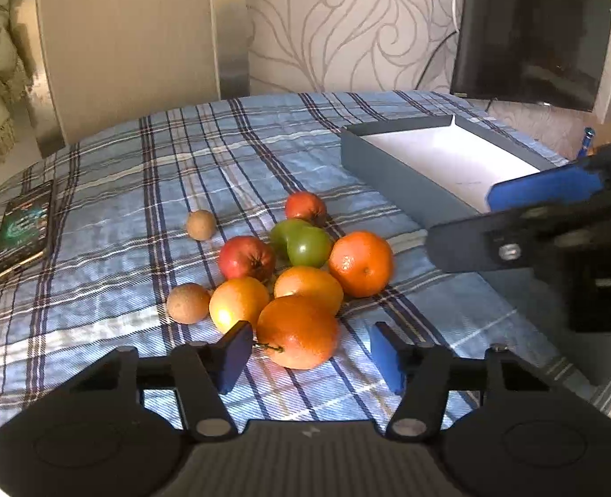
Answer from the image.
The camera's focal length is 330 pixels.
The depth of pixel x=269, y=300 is 183 mm.
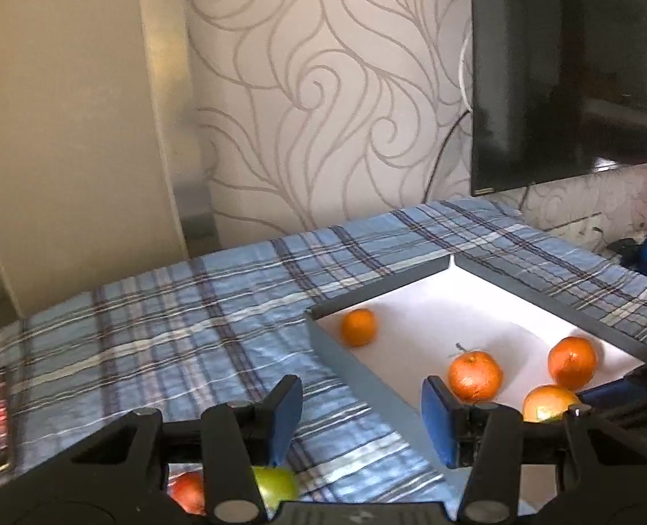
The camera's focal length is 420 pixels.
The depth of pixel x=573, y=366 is 268 mm.
